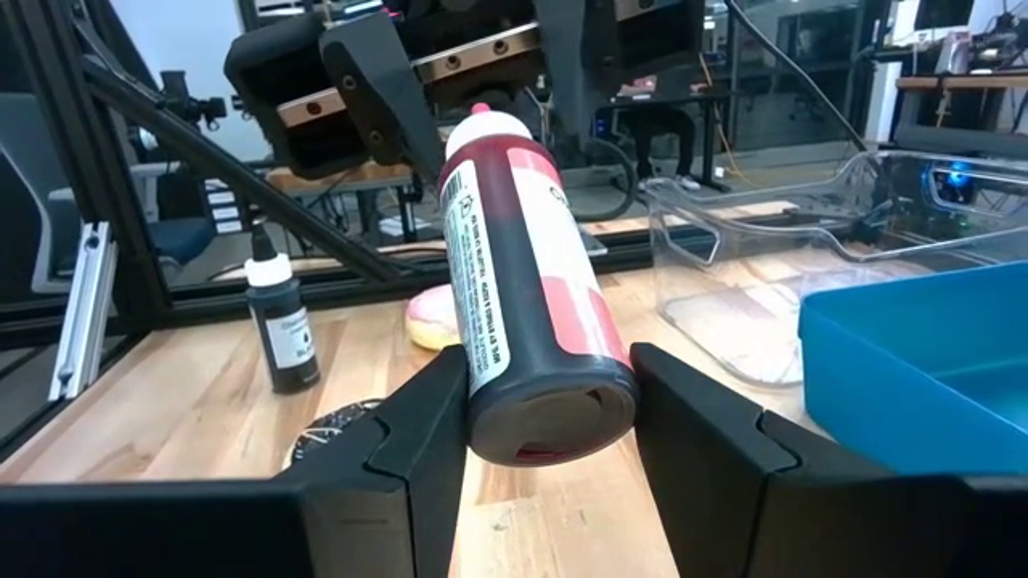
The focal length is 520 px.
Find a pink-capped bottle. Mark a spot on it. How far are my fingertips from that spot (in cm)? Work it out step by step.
Where the fingertips would meet: at (563, 374), depth ≈ 10.9 cm
Pink-capped bottle: at (554, 394), depth ≈ 8.7 cm
Forward = object depth − fingertip depth = 8.7 − 10.9 = -2.2 cm
Right of the fingertips ≈ -0.4 cm
Down from the fingertips ≈ 0.0 cm
Distance = √(forward² + right² + down²) = √((-2.2)² + (-0.4)² + 0.0²) = 2.2 cm
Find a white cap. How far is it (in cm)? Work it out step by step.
Position in the image: (269, 272)
Opposite edges: (247, 274), (290, 267)
Apparent size = √((290 − 247)² + (274 − 267)²) = 44 px
Real size ≈ 2.7 cm
Depth = focal length × real size / apparent size = 520 × 2.7 / 44 = 31.9 cm
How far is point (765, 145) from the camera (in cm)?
470.2
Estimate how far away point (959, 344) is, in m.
0.32
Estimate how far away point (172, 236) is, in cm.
202.8
